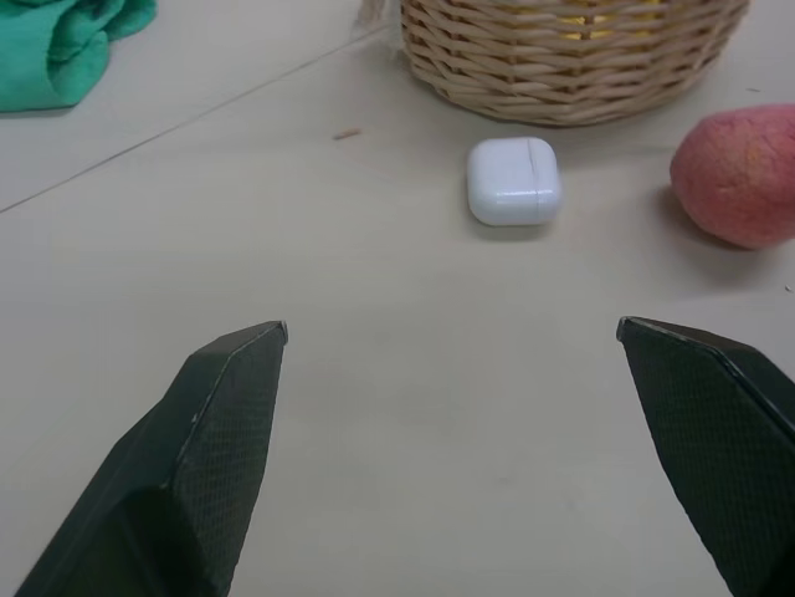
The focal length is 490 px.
**Question:** To pick up the small white case at column 512, row 173, how wide is it across?
1: 2.3 cm
2: 1.2 cm
3: 4.2 cm
**Answer:** 3

**Question:** How far into the scene is the basket, counting from the camera?
1: 23.9 cm
2: 39.8 cm
3: 8.6 cm
4: 14.3 cm
**Answer:** 1

**Question:** Determine the distance from the peach at column 733, row 168 to the basket at column 562, row 62.
1: 16.4 cm
2: 9.5 cm
3: 3.2 cm
4: 5.5 cm
**Answer:** 2

**Question:** How far off is the small white case at column 512, row 173 from whoever took this picture?
1: 5.1 cm
2: 10.8 cm
3: 23.0 cm
**Answer:** 3

